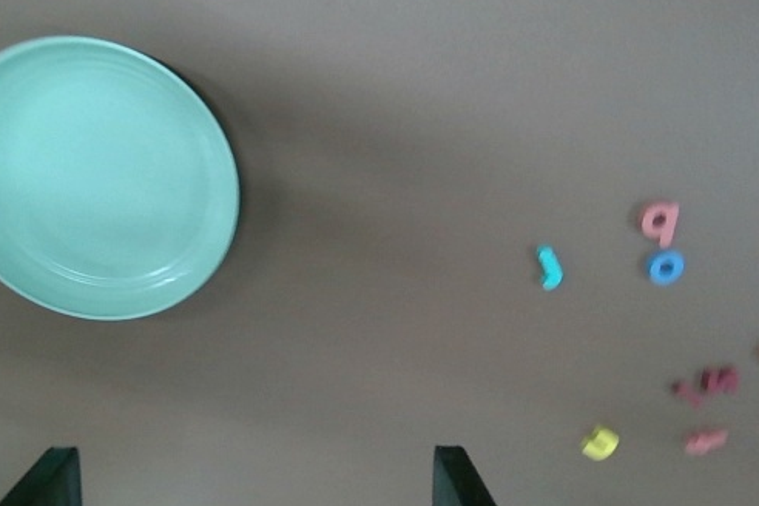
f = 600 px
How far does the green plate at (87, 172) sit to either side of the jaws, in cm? 13.5 left
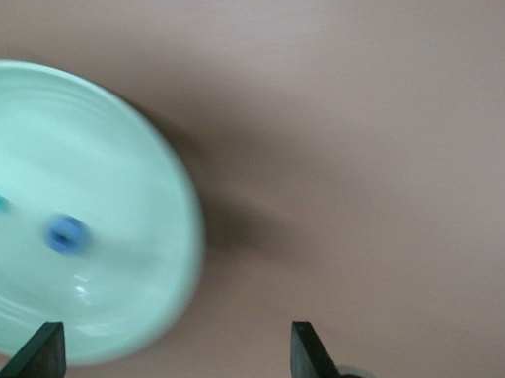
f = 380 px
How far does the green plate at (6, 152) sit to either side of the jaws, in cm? 10.9 left
